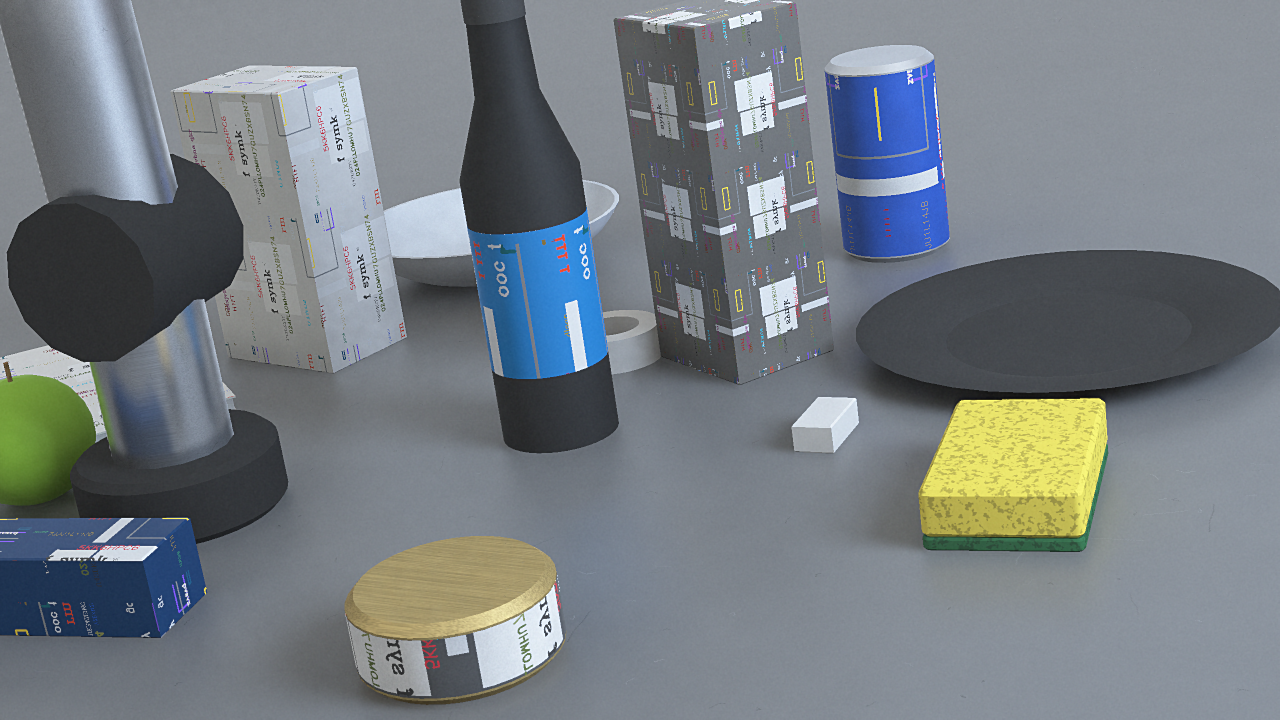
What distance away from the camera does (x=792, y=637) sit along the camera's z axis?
2.544ft

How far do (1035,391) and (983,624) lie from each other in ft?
0.68

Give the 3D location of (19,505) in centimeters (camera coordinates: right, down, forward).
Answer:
(-31.8, 7.5, 101.7)

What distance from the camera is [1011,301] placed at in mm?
1101

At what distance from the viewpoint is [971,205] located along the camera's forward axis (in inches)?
51.39

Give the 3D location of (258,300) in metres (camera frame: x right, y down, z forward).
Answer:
(-0.226, -0.035, 1.175)

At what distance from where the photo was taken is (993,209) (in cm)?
129.0

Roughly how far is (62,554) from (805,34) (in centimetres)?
123.0

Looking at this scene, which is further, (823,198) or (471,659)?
(823,198)

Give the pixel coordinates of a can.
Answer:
(888,153)

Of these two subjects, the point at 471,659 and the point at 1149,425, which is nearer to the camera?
the point at 471,659

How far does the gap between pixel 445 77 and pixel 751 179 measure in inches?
40.00

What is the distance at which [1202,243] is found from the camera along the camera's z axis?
116.5 cm

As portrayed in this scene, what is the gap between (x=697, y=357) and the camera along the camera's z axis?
1073 mm

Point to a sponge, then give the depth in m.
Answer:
(1015,476), 0.823 m

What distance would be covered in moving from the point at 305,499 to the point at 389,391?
0.15 m

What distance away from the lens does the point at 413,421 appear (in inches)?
41.86

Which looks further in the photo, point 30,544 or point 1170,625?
point 30,544

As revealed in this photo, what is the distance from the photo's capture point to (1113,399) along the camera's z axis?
959 millimetres
